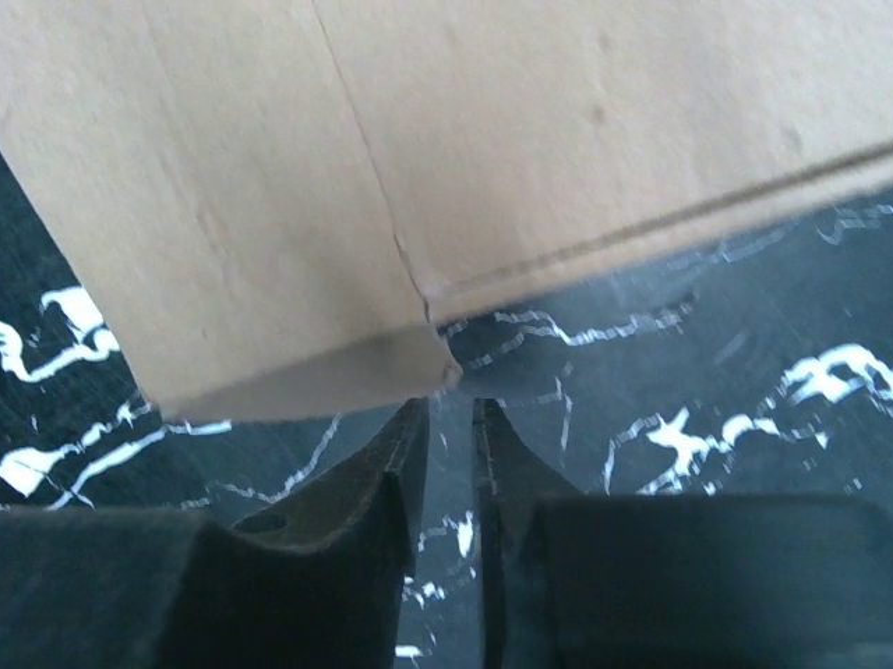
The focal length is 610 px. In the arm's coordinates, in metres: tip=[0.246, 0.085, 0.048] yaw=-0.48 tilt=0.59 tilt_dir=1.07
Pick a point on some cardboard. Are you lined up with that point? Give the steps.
Cardboard: at (318, 173)
Spot straight below the gripper: (449, 366)
Gap right in the image ≈ -0.020 m
Gap up in the image ≈ 0.057 m
Image right, in the arm's axes = (cos(yaw), sin(yaw)) = (cos(-0.48), sin(-0.48)) = (0.887, -0.462)
Image up, in the arm's axes = (-sin(yaw), cos(yaw)) = (0.462, 0.887)
Move = gap right · image right + gap up · image up = -0.020 · (0.887, -0.462) + 0.057 · (0.462, 0.887) = (0.009, 0.060) m
New position = tip + move = (0.246, 0.085) + (0.009, 0.060) = (0.255, 0.145) m
Length of the move = √(0.009² + 0.060²) = 0.061 m
Lined up (within 0.02 m)? 0.061 ≥ 0.02, so no
